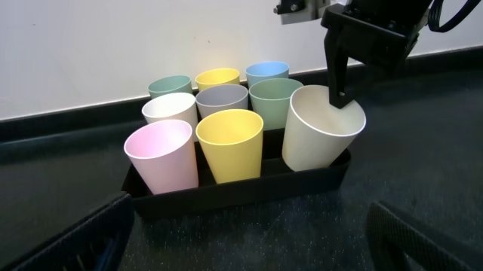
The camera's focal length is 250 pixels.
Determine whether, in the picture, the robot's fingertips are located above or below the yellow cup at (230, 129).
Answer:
below
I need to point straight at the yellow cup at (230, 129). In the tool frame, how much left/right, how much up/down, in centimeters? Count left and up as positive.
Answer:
(2.0, -5.3)
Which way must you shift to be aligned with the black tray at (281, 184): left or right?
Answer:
right
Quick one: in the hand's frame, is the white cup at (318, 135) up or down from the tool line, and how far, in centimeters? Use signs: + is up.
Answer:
-2.9
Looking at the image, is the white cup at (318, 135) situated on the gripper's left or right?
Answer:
right
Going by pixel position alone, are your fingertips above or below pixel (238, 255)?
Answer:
above
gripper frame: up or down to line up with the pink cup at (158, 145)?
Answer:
down
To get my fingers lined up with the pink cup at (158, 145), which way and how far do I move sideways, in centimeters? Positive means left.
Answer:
10.7
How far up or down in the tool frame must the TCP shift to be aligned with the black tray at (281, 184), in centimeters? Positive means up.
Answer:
-9.5
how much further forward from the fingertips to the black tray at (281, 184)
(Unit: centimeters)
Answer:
15.2
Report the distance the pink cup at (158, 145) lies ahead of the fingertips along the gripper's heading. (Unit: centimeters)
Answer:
18.4
